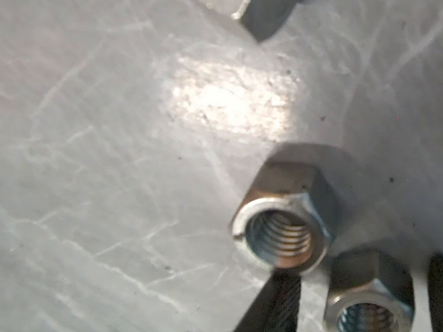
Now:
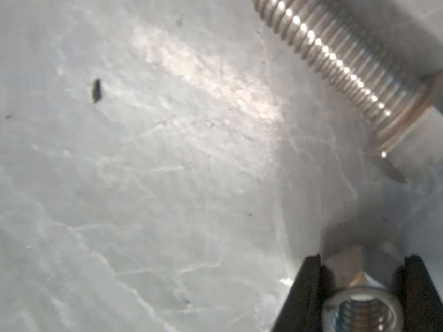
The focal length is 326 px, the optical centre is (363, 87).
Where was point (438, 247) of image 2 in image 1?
[396, 132]
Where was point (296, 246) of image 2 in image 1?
[241, 179]
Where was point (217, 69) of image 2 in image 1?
[70, 2]
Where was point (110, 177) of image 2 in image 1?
[39, 159]
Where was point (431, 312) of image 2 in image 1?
on the gripper
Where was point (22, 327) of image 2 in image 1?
[47, 326]
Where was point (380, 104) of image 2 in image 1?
out of view
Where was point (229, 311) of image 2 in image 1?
[210, 268]
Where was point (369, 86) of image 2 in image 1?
out of view
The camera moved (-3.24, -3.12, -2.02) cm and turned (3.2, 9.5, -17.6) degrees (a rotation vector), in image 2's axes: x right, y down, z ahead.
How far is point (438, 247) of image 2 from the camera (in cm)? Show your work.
Match in image 1: (396, 132)
Lens distortion: small, but non-square pixels can throw off triangulation
Depth by eye ≈ 10.0 cm
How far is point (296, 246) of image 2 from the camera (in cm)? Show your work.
Match in image 1: (241, 179)
Lens distortion: small, but non-square pixels can throw off triangulation
Depth by eye ≈ 10.0 cm
